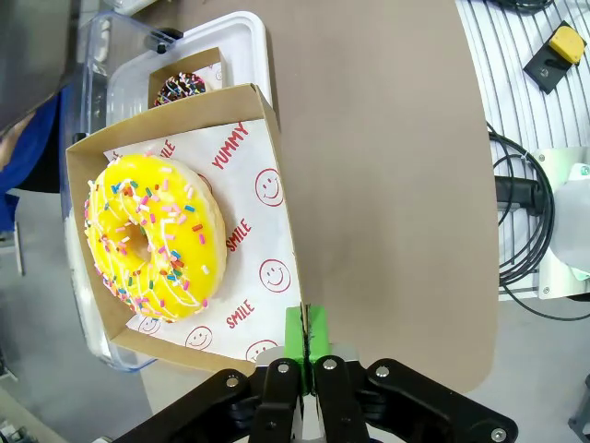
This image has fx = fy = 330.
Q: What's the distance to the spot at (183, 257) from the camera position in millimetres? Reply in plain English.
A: The spot at (183, 257) lies at roughly 151 millimeters from the camera.
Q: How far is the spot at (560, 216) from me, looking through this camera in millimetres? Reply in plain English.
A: From the look of it, the spot at (560, 216) is 382 millimeters from the camera.
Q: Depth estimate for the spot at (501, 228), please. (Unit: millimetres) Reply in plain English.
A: From the lens, the spot at (501, 228) is about 439 millimeters away.
